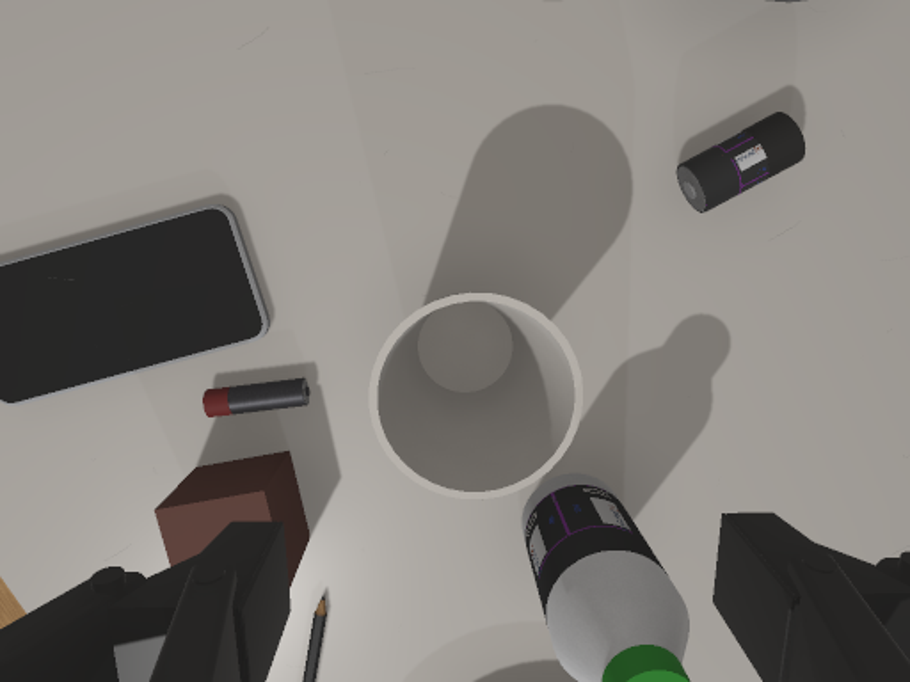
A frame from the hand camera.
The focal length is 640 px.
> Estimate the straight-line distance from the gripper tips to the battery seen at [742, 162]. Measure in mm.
241
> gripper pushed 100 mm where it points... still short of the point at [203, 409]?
Yes
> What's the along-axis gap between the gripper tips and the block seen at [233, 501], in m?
0.156
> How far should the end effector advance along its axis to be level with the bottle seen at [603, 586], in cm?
10.8
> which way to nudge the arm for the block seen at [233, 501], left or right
left
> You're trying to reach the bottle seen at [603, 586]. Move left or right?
right
